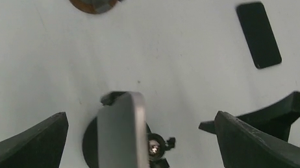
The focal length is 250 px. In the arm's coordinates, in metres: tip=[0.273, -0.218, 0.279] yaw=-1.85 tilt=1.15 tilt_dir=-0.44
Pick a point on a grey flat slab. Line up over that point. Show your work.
Grey flat slab: at (122, 143)
Going straight down, the gripper lands at: (126, 118)
Gap right in the image ≈ 0.003 m
Gap up in the image ≈ -0.017 m
Image right, in the arm's axes = (cos(yaw), sin(yaw)) = (cos(-1.85), sin(-1.85)) = (-0.276, -0.961)
Image up, in the arm's axes = (-sin(yaw), cos(yaw)) = (0.961, -0.276)
Move = gap right × image right + gap up × image up = 0.003 × (-0.276, -0.961) + (-0.017) × (0.961, -0.276) = (-0.017, 0.002) m
New position = tip + move = (0.273, -0.218) + (-0.017, 0.002) = (0.256, -0.216) m
Length of the move = √((-0.017)² + 0.002²) = 0.017 m
Lined up already (within 0.02 m)? 0.017 < 0.02, so yes
